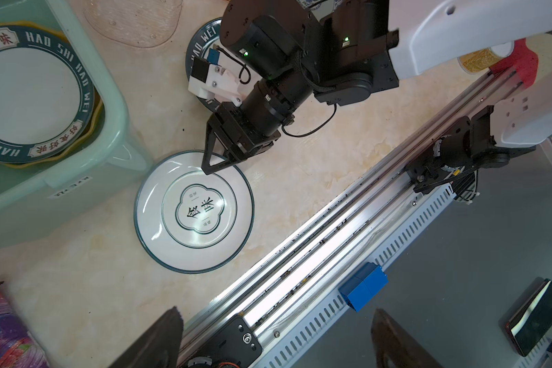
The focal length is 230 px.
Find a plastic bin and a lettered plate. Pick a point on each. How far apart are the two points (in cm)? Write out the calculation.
Plastic bin: pixel (8, 205), depth ≈ 16.8 cm
Lettered plate: pixel (22, 92), depth ≈ 32.9 cm
Offset in the image plane ≈ 21.7 cm
Depth offset = 32.9 - 16.8 = 16.1 cm
Straight-line distance = sqrt(offset in the image plane^2 + depth offset^2) = sqrt(21.7^2 + 16.1^2) = 27.0 cm
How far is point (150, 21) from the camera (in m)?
0.393
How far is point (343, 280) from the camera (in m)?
0.422
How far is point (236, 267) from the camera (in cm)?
38.5
